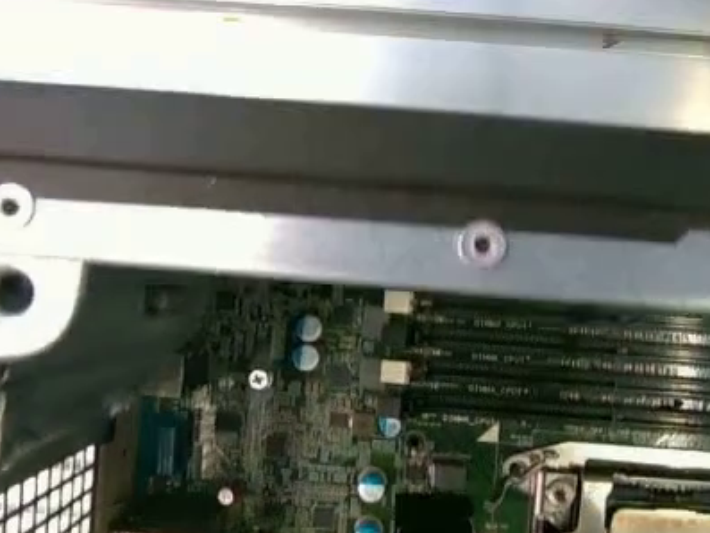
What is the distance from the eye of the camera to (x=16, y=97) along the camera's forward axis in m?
0.075

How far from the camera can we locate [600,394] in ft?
0.711

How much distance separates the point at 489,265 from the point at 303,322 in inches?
5.75

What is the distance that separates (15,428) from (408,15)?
197 mm

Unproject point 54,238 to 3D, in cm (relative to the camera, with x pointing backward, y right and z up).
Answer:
(-7.6, -3.2, 0.3)

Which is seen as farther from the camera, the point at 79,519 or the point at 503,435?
the point at 503,435

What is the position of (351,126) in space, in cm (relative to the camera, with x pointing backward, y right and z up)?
(-7.3, 0.0, 1.5)

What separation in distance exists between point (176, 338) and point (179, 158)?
98 millimetres

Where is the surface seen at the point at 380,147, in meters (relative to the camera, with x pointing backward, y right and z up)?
(-0.073, 0.003, 0.012)

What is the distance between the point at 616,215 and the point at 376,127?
27mm

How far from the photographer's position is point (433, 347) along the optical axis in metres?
0.217

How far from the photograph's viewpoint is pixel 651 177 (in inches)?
2.81

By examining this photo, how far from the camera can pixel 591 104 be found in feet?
0.799

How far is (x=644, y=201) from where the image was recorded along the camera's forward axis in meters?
0.072

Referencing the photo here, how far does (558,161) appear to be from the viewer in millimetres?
72

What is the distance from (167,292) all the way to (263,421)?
9.2 centimetres

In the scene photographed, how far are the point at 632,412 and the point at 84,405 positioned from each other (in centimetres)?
15.9

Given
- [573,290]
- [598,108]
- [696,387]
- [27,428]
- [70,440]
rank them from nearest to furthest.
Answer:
[573,290] < [27,428] < [70,440] < [696,387] < [598,108]

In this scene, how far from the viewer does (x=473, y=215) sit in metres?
0.073

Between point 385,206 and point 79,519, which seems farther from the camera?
point 79,519

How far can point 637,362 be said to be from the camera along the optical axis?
0.216m

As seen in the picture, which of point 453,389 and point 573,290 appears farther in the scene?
point 453,389

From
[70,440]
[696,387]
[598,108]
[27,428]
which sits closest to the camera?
[27,428]
